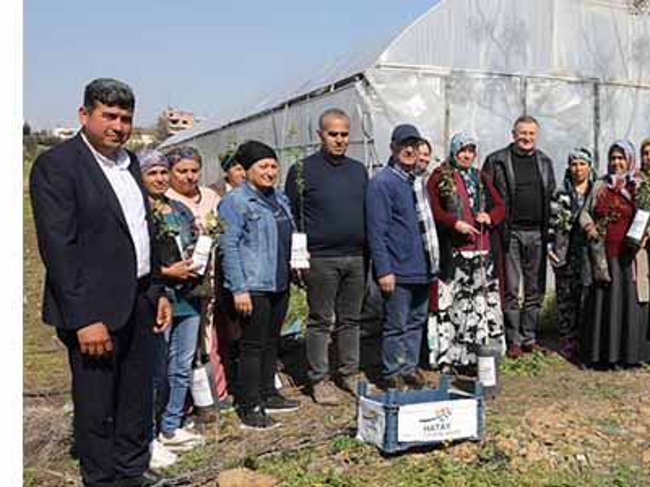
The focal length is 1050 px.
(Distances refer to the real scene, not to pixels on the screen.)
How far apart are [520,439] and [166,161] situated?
1.66 metres

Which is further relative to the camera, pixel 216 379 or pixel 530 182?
pixel 530 182

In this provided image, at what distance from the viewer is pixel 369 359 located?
18.4 ft

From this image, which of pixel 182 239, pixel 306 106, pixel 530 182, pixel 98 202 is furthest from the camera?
pixel 306 106

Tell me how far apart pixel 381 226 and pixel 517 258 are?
4.25ft

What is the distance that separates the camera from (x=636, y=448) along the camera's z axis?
4072mm

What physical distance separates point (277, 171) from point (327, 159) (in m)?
0.36

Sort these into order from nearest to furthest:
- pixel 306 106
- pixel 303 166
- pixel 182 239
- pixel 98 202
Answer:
pixel 98 202, pixel 182 239, pixel 303 166, pixel 306 106

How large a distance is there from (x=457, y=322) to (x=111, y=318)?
2.49 metres

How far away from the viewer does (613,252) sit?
5291 mm

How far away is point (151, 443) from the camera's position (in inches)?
153

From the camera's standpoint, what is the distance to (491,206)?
5485 mm

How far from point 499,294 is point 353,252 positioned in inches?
44.0

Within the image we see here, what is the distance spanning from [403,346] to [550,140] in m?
3.78

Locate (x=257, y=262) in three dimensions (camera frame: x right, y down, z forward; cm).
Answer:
(-27, 8, 444)

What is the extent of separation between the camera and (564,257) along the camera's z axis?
5834 millimetres

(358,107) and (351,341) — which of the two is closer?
(351,341)

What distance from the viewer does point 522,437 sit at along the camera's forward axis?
401 cm

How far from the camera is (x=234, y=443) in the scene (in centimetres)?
439

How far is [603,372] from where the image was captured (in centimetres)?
546

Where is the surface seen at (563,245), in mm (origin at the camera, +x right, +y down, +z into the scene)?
(1314, 14, 5782)

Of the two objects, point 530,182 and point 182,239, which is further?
point 530,182

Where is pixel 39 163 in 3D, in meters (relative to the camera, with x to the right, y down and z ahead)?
(-0.78, -0.23, 3.21)
